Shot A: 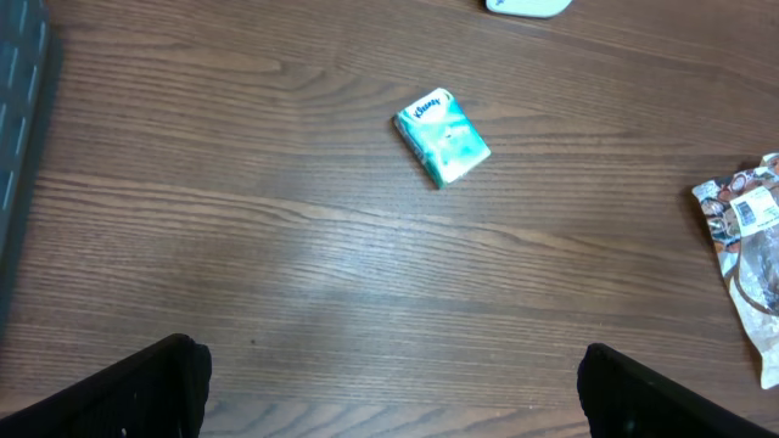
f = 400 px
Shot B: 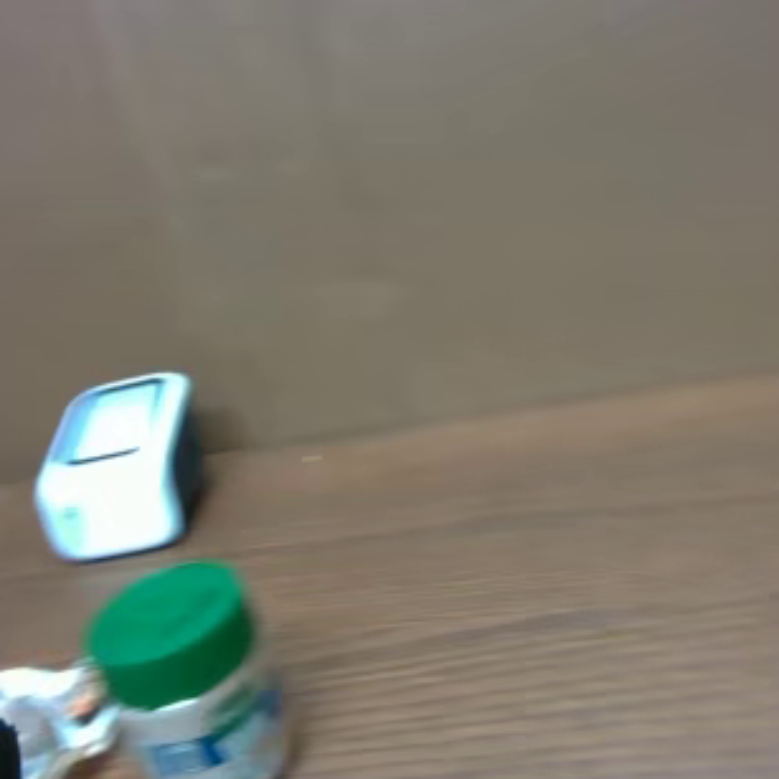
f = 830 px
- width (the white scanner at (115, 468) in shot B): 96 mm.
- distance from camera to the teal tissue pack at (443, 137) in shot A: 337 mm.
